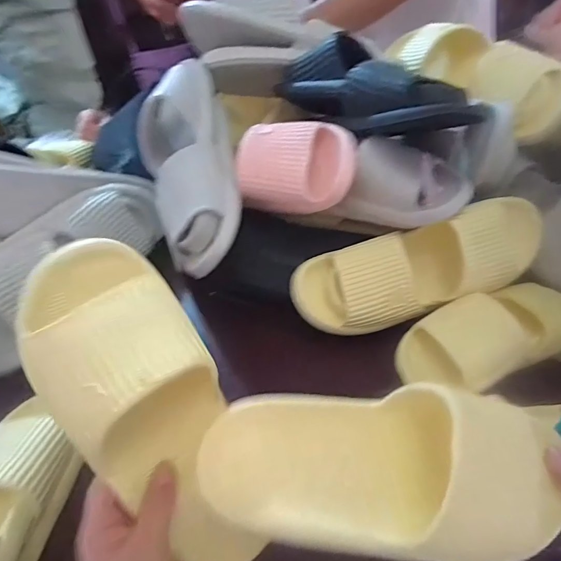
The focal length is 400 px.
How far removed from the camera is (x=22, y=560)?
0.352 m

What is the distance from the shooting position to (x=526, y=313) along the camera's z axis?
1.377 feet

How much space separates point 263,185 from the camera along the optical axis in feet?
1.510

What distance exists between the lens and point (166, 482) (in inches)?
11.14

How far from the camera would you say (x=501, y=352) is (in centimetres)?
40.5

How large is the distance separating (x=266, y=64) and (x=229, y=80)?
0.055m

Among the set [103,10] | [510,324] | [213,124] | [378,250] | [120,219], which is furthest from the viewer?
[103,10]

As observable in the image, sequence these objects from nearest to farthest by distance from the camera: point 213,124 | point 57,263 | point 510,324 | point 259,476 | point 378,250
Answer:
1. point 259,476
2. point 57,263
3. point 510,324
4. point 378,250
5. point 213,124

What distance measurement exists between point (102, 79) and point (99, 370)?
1008 millimetres

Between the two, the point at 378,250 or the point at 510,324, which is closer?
the point at 510,324

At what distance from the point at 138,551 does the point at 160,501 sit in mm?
30

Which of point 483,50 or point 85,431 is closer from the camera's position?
point 85,431

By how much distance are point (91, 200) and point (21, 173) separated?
0.077 m

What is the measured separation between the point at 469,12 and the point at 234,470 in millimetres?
967

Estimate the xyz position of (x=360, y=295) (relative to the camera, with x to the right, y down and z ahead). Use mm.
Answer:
(96, 19, 458)

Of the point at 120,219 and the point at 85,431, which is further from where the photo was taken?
the point at 120,219

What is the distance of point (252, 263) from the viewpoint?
550 millimetres

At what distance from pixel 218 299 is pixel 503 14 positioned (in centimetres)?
123.4

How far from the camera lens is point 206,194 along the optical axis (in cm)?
46.3

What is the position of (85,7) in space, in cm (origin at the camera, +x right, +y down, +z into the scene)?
(-40.6, -58.2, 98.8)

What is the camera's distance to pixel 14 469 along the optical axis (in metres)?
0.368

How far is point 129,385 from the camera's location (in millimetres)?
256

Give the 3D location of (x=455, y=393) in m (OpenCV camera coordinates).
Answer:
(0.113, 0.073, 0.236)
